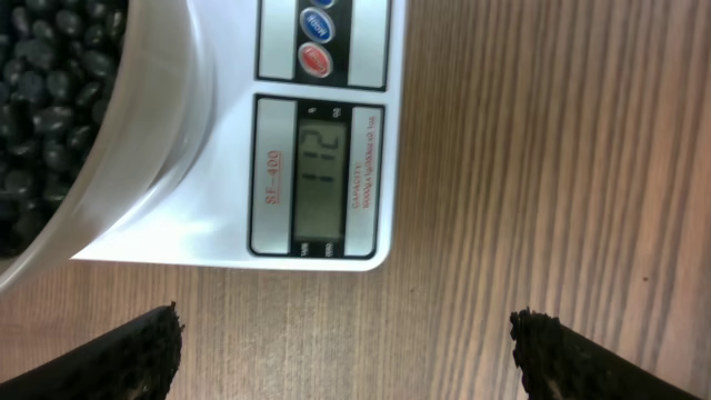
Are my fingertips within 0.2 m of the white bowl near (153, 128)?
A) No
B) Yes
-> B)
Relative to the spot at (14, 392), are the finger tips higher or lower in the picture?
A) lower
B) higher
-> B)
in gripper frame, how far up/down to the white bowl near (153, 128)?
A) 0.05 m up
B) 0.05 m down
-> A)
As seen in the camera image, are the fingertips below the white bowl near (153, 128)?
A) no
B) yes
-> B)
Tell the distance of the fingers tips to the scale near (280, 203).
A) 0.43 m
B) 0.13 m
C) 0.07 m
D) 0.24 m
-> C)
